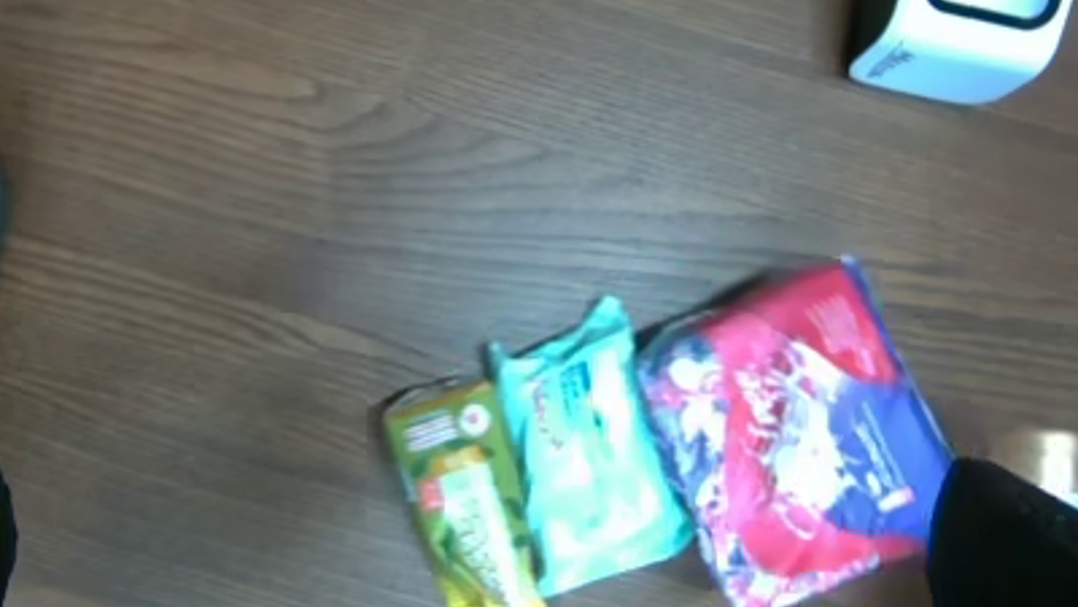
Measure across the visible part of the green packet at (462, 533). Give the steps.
Actual span ≈ 4.7 cm
Endpoints: (426, 546), (521, 514)
Apparent span = √((521 − 426)² + (546 − 514)²) = 100 px
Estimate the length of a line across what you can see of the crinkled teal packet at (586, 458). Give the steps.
Actual span ≈ 11.7 cm
Endpoints: (550, 340), (620, 569)
Apparent span = √((620 − 550)² + (569 − 340)²) = 239 px
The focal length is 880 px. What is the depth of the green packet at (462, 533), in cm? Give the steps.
Depth = focal length × actual span ÷ apparent span = 880 × 4.7 ÷ 100 = 41.4 cm
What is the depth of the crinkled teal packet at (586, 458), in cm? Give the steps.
Depth = focal length × actual span ÷ apparent span = 880 × 11.7 ÷ 239 = 43.1 cm
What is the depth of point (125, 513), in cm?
43.9
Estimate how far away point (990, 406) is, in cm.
48.1
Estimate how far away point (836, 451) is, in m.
0.409
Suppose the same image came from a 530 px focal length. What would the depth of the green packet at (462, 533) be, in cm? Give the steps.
Depth = focal length × actual span ÷ apparent span = 530 × 4.7 ÷ 100 = 24.9 cm
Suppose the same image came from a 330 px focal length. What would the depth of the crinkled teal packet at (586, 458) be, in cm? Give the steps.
Depth = focal length × actual span ÷ apparent span = 330 × 11.7 ÷ 239 = 16.2 cm
